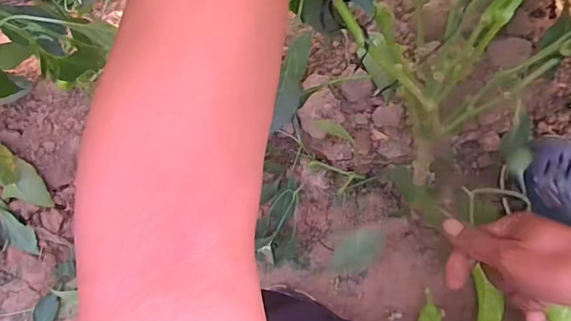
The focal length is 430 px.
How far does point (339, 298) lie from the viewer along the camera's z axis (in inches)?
26.78

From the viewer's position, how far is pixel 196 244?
179 millimetres

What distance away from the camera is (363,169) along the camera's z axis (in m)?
0.694

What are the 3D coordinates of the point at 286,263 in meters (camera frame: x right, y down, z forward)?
(-0.003, 0.162, 0.688)

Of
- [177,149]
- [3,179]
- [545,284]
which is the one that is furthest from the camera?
[3,179]

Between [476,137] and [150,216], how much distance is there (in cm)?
59.1

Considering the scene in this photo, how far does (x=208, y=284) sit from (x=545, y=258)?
0.289m

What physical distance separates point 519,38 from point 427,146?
181 mm

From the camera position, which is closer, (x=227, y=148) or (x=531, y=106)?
(x=227, y=148)

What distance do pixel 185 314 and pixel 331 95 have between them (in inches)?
18.61

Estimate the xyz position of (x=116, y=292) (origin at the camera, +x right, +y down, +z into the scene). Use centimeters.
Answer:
(-7.0, 5.5, 17.0)

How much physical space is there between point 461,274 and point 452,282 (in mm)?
11

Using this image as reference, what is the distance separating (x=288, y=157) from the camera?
668mm

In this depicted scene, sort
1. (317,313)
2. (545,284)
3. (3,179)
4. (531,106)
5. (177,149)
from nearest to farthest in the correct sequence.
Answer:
(177,149) → (317,313) → (545,284) → (3,179) → (531,106)

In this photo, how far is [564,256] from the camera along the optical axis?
0.349 metres

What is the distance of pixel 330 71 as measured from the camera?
25.29 inches

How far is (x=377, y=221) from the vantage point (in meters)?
0.701

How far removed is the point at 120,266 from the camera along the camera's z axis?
17.2cm

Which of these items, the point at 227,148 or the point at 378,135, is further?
the point at 378,135

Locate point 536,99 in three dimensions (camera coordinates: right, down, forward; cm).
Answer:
(33.7, -8.3, 66.0)

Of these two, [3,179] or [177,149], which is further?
[3,179]

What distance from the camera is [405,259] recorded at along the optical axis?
2.253 ft

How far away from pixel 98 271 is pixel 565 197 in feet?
2.174
